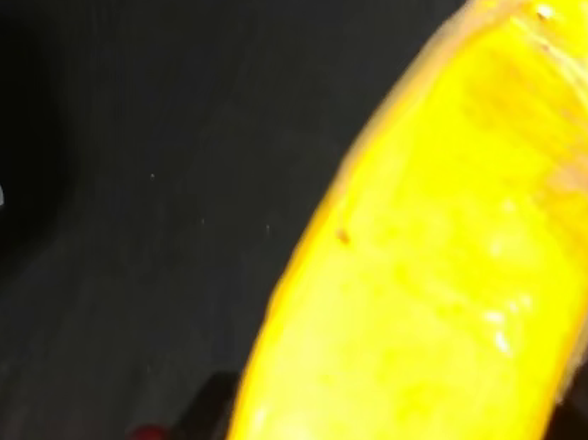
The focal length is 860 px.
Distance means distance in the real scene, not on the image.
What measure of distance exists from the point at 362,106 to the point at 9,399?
16.8 cm

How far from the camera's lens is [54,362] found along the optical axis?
31.8 cm

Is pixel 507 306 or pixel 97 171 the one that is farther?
pixel 97 171

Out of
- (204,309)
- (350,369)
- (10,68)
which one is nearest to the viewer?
(350,369)

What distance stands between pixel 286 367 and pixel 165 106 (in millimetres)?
277

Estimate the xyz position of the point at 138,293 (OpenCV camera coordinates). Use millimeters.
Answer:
(-57, 27, 319)

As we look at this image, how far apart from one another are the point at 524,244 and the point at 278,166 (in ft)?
0.823

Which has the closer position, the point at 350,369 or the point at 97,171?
the point at 350,369

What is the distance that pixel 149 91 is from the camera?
34.6cm

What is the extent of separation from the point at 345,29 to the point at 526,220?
0.904ft

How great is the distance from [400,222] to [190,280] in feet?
0.804

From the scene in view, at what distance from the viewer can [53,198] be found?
33.8 centimetres

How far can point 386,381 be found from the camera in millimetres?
73

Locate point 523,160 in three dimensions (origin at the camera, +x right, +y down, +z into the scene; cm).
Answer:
(2.1, -0.6, 7.9)

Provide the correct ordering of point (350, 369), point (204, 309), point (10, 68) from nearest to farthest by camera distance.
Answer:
point (350, 369) < point (204, 309) < point (10, 68)

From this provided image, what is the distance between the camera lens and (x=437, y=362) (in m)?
0.074

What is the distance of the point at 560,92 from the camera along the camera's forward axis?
3.22 inches

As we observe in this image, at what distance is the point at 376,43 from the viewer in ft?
1.109

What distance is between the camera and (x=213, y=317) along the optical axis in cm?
31.0

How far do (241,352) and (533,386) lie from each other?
0.234 m

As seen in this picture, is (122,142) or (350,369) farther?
(122,142)

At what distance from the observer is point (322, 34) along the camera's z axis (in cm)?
34.3

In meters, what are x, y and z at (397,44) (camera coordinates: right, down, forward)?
(0.041, -0.069, 0.337)
